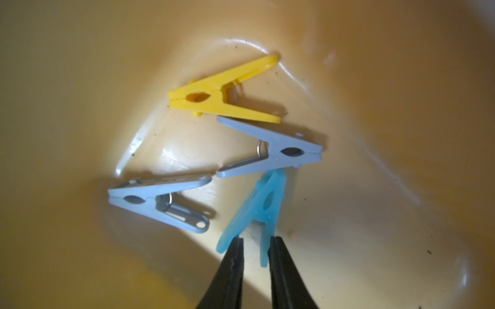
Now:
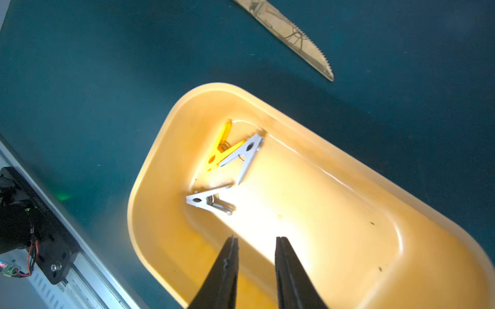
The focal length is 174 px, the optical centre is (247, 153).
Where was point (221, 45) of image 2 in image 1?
out of view
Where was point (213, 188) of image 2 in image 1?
[171, 175]
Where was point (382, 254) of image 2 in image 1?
[428, 292]
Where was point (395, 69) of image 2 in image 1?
out of view
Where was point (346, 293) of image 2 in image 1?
out of view
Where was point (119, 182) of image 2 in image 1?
out of view
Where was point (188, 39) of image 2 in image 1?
out of view
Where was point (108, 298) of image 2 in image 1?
out of view
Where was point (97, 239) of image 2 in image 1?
out of view
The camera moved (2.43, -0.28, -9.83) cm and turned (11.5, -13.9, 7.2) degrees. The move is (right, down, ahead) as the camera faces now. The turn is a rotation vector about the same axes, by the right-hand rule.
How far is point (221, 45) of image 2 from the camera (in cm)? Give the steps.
Match in image 1: out of view, so can't triangulate
Depth ≈ 20.7 cm
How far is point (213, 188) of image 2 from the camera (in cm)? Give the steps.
Match in image 1: (171, 175)
Lens distortion: small
Corrected for the turn = (171, 175) rotated by (-11.5, 13.9, -7.2) degrees = (220, 216)
Shift in y = 216 - 188 = 28 px
Pixels from centre = 216 - 153 = 63 px
Depth = (focal length × move down - pixels from centre × move ahead) / shift = (174 × (-0.28) - 63 × (-9.83)) / 28 = (-48.72 - (-619.29)) / 28 = 570.57 / 28 = 20.4 cm
